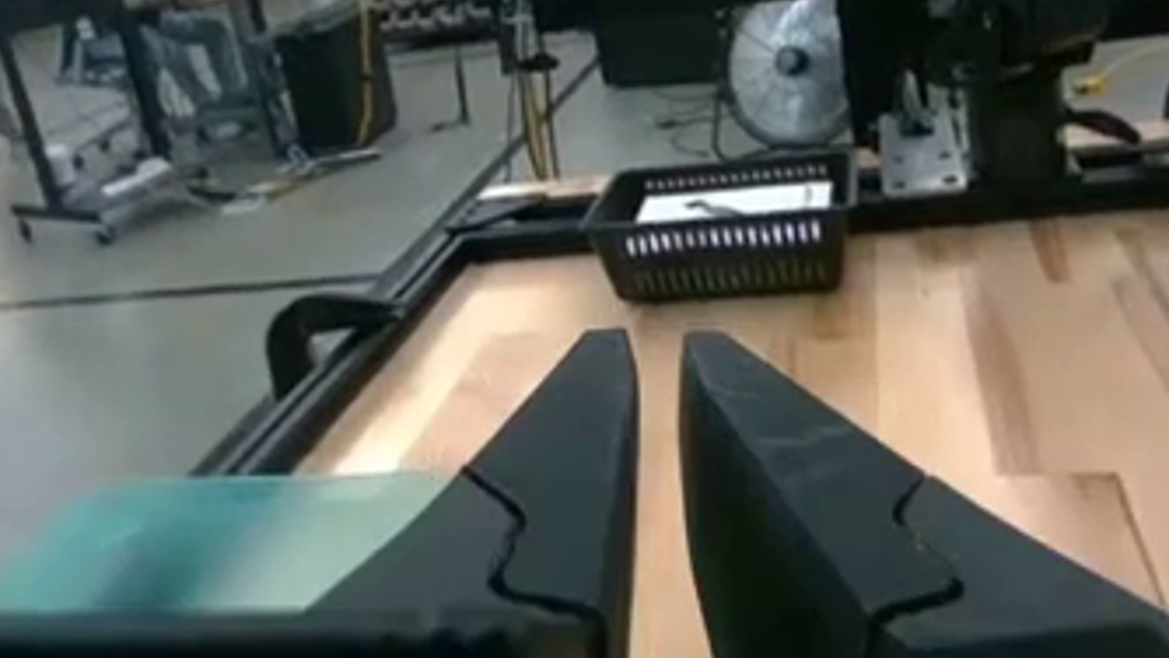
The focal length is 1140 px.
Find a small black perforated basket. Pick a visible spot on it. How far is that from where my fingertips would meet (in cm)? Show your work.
Where the fingertips would meet: at (657, 380), depth: about 11.0 cm
Small black perforated basket: at (747, 257), depth: about 62.7 cm
Ahead = object depth - fingertip depth = 62.7 - 11.0 = 51.7 cm
Right of the fingertips: about 9.7 cm
Down from the fingertips: about 2.2 cm
Straight-line distance = sqrt(ahead^2 + right^2 + down^2) = sqrt(51.7^2 + 9.7^2 + 2.2^2) = 52.6 cm
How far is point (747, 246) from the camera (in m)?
0.625
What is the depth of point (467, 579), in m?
0.061
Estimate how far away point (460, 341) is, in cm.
65.1
